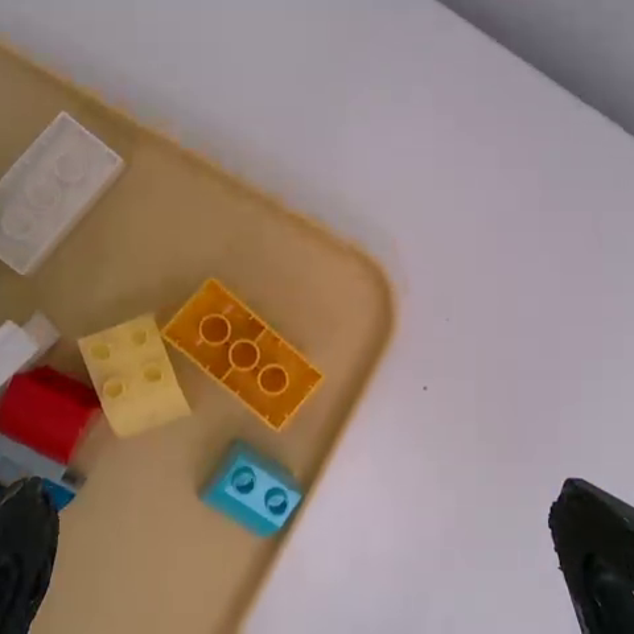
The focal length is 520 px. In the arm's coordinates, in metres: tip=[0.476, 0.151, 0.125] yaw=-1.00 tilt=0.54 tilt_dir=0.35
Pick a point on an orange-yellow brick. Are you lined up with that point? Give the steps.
Orange-yellow brick: pixel (243, 355)
Where the gripper would land: (259, 424)
Error right in the picture ≈ -0.007 m
Error up in the picture ≈ 0.030 m
Picture right, in the arm's axes = (cos(yaw), sin(yaw)) = (cos(-1.00), sin(-1.00)) = (0.540, -0.841)
Picture up, in the arm's axes = (-sin(yaw), cos(yaw)) = (0.841, 0.540)
Move = error right * picture right + error up * picture up = -0.007 * (0.540, -0.841) + 0.030 * (0.841, 0.540) = (0.021, 0.022) m
New position = tip + move = (0.476, 0.151) + (0.021, 0.022) = (0.497, 0.173) m
Distance to move = sqrt(0.021^2 + 0.022^2) = 0.030 m
Lined up (within 0.02 m)? 0.030 >= 0.02, so no
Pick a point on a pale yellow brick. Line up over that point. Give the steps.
Pale yellow brick: pixel (135, 375)
Where the gripper would land: (259, 424)
Error right in the picture ≈ -0.052 m
Error up in the picture ≈ 0.021 m
Picture right, in the arm's axes = (cos(yaw), sin(yaw)) = (cos(-1.00), sin(-1.00)) = (0.540, -0.841)
Picture up, in the arm's axes = (-sin(yaw), cos(yaw)) = (0.841, 0.540)
Move = error right * picture right + error up * picture up = -0.052 * (0.540, -0.841) + 0.021 * (0.841, 0.540) = (-0.010, 0.055) m
New position = tip + move = (0.476, 0.151) + (-0.010, 0.055) = (0.466, 0.206) m
Distance to move = sqrt((-0.010)^2 + 0.055^2) = 0.056 m
Lined up to begin with (within 0.02 m)? 0.056 >= 0.02, so no
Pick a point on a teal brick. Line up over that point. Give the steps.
Teal brick: pixel (254, 489)
Where the gripper would land: (259, 424)
Error right in the picture ≈ -0.003 m
Error up in the picture ≈ -0.025 m
Picture right, in the arm's axes = (cos(yaw), sin(yaw)) = (cos(-1.00), sin(-1.00)) = (0.540, -0.841)
Picture up, in the arm's axes = (-sin(yaw), cos(yaw)) = (0.841, 0.540)
Move = error right * picture right + error up * picture up = -0.003 * (0.540, -0.841) + (-0.025) * (0.841, 0.540) = (-0.023, -0.011) m
New position = tip + move = (0.476, 0.151) + (-0.023, -0.011) = (0.453, 0.140) m
Distance to move = sqrt((-0.023)^2 + (-0.011)^2) = 0.025 m
Lined up to begin with (within 0.02 m)? 0.025 >= 0.02, so no
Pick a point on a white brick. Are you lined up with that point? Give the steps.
White brick: pixel (52, 194)
Where the gripper would land: (259, 424)
Error right in the picture ≈ -0.088 m
Error up in the picture ≈ 0.098 m
Picture right, in the arm's axes = (cos(yaw), sin(yaw)) = (cos(-1.00), sin(-1.00)) = (0.540, -0.841)
Picture up, in the arm's axes = (-sin(yaw), cos(yaw)) = (0.841, 0.540)
Move = error right * picture right + error up * picture up = -0.088 * (0.540, -0.841) + 0.098 * (0.841, 0.540) = (0.035, 0.127) m
New position = tip + move = (0.476, 0.151) + (0.035, 0.127) = (0.511, 0.278) m
Distance to move = sqrt(0.035^2 + 0.127^2) = 0.132 m
Lined up (within 0.02 m)? 0.132 >= 0.02, so no
